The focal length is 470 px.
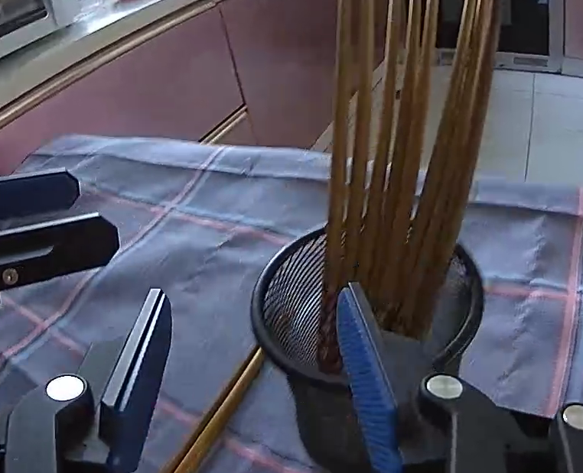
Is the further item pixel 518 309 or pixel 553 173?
pixel 553 173

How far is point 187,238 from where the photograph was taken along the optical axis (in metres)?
0.374

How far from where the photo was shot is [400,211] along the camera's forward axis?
0.628 feet

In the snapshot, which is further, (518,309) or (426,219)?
(518,309)

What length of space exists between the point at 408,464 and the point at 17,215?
0.618 feet

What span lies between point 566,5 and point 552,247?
215.7 cm

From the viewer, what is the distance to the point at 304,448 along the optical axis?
0.228 m

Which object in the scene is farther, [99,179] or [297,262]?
[99,179]

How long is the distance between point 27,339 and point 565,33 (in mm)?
2422

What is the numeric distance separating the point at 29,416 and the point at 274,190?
13.21 inches

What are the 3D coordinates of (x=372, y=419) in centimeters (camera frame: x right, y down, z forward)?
(1.7, 3.7, 8.9)

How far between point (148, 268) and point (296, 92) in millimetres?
1299

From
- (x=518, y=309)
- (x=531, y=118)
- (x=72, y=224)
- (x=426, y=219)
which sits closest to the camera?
(x=72, y=224)

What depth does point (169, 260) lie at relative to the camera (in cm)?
35.6

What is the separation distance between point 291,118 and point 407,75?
54.67 inches

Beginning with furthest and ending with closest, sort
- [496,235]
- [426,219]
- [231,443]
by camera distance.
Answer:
[496,235] → [231,443] → [426,219]

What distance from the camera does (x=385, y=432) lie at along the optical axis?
8.0 centimetres

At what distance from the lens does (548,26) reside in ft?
6.172

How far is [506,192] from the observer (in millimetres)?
326

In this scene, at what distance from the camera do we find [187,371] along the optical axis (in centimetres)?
27.7

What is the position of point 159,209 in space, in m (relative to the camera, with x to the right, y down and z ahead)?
(-0.120, -0.023, 0.415)

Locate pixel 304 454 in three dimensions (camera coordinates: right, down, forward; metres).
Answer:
(0.009, 0.113, 0.226)

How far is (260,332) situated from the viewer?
0.171m
